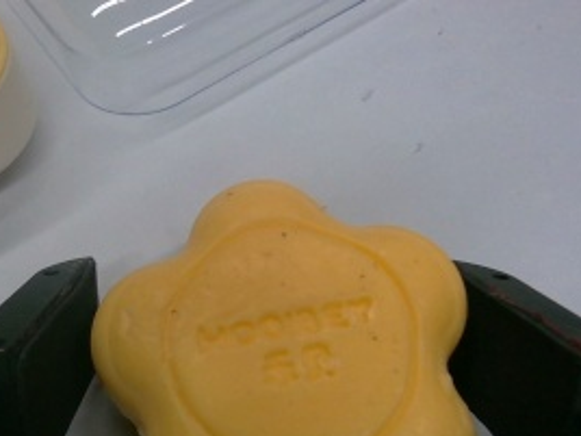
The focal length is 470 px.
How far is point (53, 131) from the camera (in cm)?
13.5
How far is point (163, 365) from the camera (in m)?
0.066
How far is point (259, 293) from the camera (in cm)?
6.5
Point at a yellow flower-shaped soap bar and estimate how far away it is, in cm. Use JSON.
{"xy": [276, 339], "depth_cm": 6.3}
